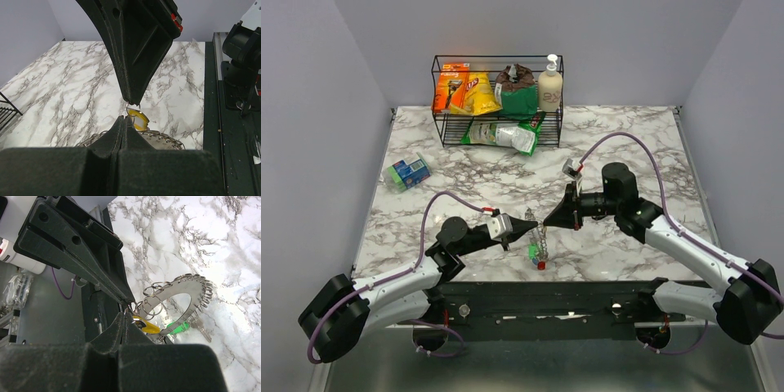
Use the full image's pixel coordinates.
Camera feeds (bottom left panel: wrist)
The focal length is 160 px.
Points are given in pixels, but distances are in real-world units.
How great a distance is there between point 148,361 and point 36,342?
0.653m

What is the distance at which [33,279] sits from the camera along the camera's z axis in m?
0.738

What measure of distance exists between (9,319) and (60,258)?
0.740 metres

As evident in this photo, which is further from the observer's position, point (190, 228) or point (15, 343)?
point (15, 343)

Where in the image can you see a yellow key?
(147, 325)

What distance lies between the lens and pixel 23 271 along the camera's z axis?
2.431 feet

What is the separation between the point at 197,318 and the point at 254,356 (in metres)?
0.101

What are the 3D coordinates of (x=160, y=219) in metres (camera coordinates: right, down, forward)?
(0.081, -0.211, 0.444)

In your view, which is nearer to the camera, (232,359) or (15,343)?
(232,359)

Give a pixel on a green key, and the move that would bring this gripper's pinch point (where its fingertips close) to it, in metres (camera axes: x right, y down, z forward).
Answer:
[178,329], offset (0.097, 0.048, 0.166)

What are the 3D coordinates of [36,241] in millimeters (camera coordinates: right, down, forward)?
(-90, -50, 150)

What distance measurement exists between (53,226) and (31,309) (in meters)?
0.631

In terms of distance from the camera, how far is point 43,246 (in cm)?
15.3

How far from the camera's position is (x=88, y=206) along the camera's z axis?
640 mm

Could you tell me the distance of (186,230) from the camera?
1.270ft

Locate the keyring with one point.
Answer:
(195, 287)

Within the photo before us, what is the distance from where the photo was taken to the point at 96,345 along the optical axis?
0.248ft

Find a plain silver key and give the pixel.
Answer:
[201,331]

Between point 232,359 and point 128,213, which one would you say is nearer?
point 232,359

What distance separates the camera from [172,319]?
1.097 feet

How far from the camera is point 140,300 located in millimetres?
389
